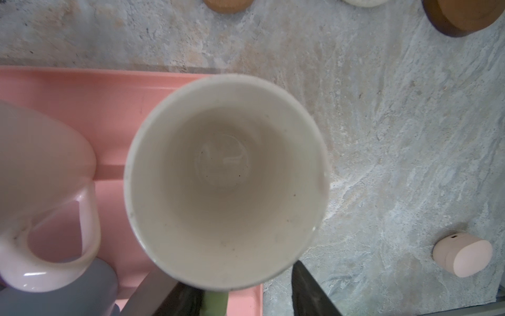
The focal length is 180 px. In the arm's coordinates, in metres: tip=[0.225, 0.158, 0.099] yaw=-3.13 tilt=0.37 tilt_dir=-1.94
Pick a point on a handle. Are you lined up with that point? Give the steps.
Handle: pixel (37, 277)
Spot straight below the gripper: (233, 207)
Gap right in the picture ≈ -0.096 m
Gap up in the picture ≈ 0.005 m, ignoring height (the point only appears below the landing spot because of the viewpoint)
Picture right, in the arm's axes = (cos(yaw), sin(yaw)) = (cos(-3.13), sin(-3.13)) = (-1.000, -0.012)
Picture up, in the arm's axes = (-sin(yaw), cos(yaw)) = (0.012, -1.000)
Move = gap right × picture right + gap up × picture up = -0.096 × (-1.000, -0.012) + 0.005 × (0.012, -1.000) = (0.096, -0.004) m
New position = tip + move = (0.225, 0.158) + (0.096, -0.004) = (0.321, 0.154) m
Length of the move = √(0.096² + (-0.004)²) = 0.096 m
Lined up (within 0.02 m)? 0.096 ≥ 0.02, so no
